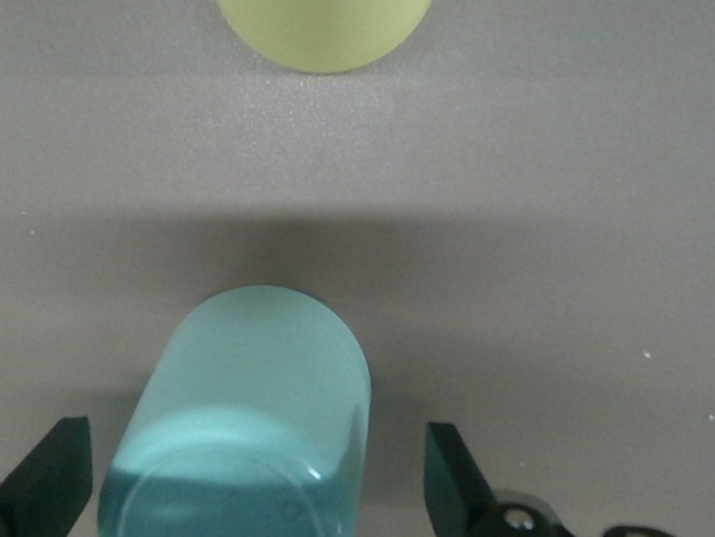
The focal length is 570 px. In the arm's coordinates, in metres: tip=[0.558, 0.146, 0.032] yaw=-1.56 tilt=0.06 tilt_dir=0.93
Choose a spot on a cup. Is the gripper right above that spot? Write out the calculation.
Cup: pixel (246, 449)
Where the gripper would land: (263, 436)
Error right in the picture ≈ 0.001 m
Error up in the picture ≈ 0.018 m (measured parallel to the ground, though from here the point appears below the landing spot)
Picture right, in the arm's axes = (cos(yaw), sin(yaw)) = (cos(-1.56), sin(-1.56)) = (0.011, -1.000)
Picture up, in the arm's axes = (-sin(yaw), cos(yaw)) = (1.000, 0.011)
Move = error right * picture right + error up * picture up = 0.001 * (0.011, -1.000) + 0.018 * (1.000, 0.011) = (0.018, -0.001) m
Goal = tip + move = (0.558, 0.146) + (0.018, -0.001) = (0.576, 0.145) m
Length of the move = sqrt(0.018^2 + (-0.001)^2) = 0.018 m
Lined up (within 0.02 m)? 0.018 < 0.02, so yes
